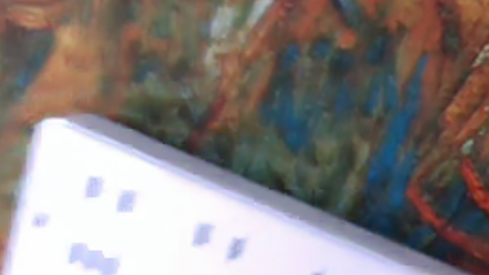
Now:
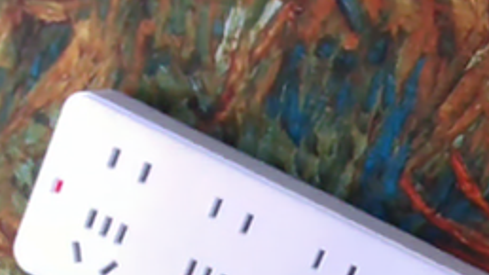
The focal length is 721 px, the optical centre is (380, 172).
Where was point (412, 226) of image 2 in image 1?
[421, 240]
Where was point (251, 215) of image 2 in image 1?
[240, 239]
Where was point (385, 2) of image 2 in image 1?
out of view
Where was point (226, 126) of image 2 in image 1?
[219, 136]
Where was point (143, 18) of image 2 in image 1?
[126, 21]
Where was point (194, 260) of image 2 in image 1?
out of view
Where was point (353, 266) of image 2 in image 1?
out of view
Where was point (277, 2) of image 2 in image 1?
out of view
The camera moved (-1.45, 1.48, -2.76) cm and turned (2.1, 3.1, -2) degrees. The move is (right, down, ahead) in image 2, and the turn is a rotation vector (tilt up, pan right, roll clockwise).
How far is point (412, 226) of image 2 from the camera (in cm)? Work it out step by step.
In image 1: (421, 240)
Lens distortion: small
Without the rotation = (421, 240) rotated by (-2.1, -3.1, 2) degrees = (379, 267)
Shift in y = 267 - 226 = 41 px
Pixels from centre = 267 - 172 = 95 px
Depth = (focal length × move down - pixels from centre × move ahead) / shift = (721 × 1.48 - 95 × (-2.76)) / 41 = (1067.08 - (-262.2)) / 41 = 1329.28 / 41 = 32.4 cm
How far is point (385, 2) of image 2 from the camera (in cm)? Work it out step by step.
In image 1: out of view, so can't triangulate
Estimated depth ≈ 31.7 cm
